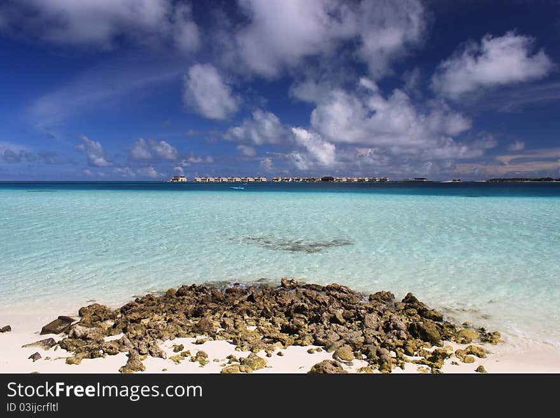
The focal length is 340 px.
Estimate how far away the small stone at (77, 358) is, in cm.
422.7
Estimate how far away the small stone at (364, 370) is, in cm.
397.7
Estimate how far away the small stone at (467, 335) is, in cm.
496.9
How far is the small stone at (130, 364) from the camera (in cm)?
402.0
